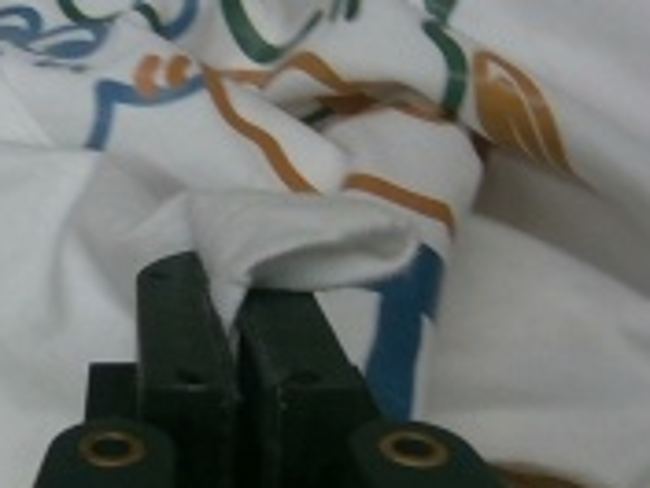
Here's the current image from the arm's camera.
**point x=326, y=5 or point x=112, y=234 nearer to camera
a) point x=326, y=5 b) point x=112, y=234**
b) point x=112, y=234

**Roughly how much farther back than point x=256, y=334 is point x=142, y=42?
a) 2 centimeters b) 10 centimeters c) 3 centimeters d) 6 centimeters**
b) 10 centimeters

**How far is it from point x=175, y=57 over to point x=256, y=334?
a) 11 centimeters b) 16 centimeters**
a) 11 centimeters

